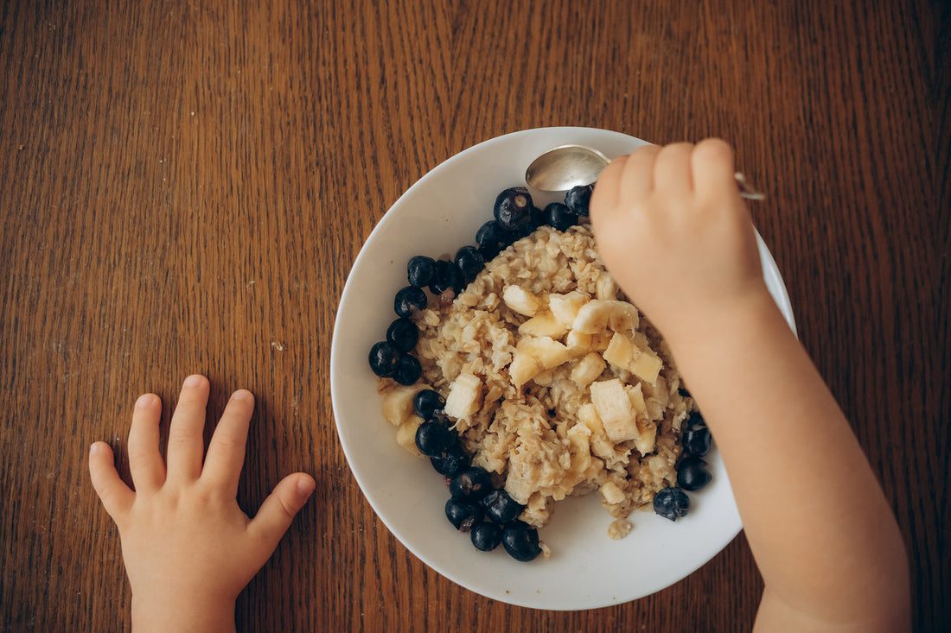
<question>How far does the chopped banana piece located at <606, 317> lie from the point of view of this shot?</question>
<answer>Depth: 12.8 in.</answer>
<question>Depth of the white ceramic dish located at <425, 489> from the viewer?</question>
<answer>Around 13.8 in.</answer>
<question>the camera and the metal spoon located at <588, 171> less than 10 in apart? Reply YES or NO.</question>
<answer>NO.</answer>
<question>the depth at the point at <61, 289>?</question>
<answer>Maybe 15.5 in.</answer>
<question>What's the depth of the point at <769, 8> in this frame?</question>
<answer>Somewhere near 15.6 in.</answer>
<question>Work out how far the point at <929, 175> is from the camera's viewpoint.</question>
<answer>Looks like 15.3 in.</answer>
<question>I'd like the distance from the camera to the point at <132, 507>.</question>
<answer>14.7 in from the camera.</answer>
